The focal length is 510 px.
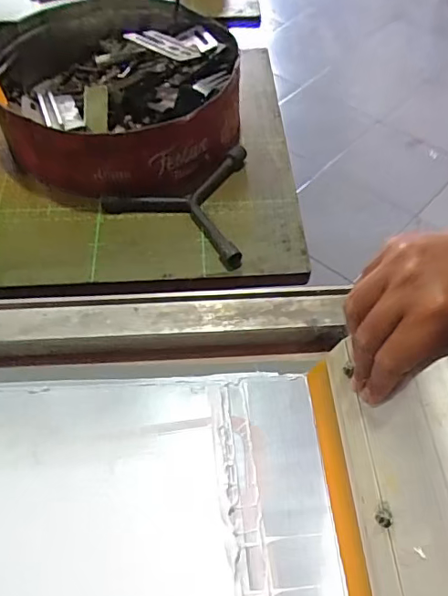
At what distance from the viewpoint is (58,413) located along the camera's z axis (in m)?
0.385

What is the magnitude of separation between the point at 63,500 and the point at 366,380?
221 millimetres

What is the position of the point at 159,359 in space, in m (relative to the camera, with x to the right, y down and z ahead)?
(-0.052, 0.051, 0.416)

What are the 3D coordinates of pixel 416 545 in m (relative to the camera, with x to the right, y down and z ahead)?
(0.103, 0.132, 0.259)

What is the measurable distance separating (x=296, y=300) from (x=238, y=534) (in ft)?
0.617

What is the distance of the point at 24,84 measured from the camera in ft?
2.062

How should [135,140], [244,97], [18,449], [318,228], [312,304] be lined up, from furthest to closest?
1. [318,228]
2. [244,97]
3. [135,140]
4. [312,304]
5. [18,449]

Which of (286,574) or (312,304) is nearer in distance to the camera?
(286,574)

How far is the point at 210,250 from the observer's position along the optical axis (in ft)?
1.619

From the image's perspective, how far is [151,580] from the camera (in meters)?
0.313

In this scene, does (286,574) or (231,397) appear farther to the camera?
(231,397)

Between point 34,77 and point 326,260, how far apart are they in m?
1.334

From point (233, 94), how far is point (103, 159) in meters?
0.157

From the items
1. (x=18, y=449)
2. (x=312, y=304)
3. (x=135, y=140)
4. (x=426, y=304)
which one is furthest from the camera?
(x=135, y=140)

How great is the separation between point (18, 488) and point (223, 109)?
1.312 ft

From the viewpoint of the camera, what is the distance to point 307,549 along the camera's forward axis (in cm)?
32.3

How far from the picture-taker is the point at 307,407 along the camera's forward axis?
1.271ft

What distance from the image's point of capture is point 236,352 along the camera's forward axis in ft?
1.370

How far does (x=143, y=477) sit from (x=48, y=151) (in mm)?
329

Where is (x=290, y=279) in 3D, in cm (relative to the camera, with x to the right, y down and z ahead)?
(6.2, -1.7, 48.0)

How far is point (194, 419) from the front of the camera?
38.3 cm

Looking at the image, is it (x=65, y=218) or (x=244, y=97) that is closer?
(x=65, y=218)

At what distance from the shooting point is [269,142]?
607 millimetres
